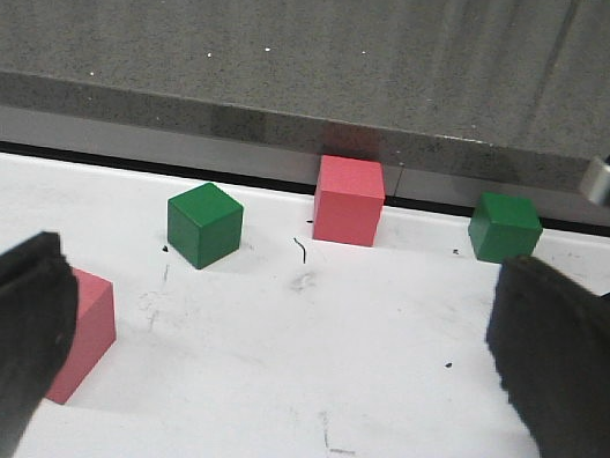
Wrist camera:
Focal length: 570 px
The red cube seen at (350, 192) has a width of 0.061 meters.
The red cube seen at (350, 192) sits 0.511 meters from the camera.
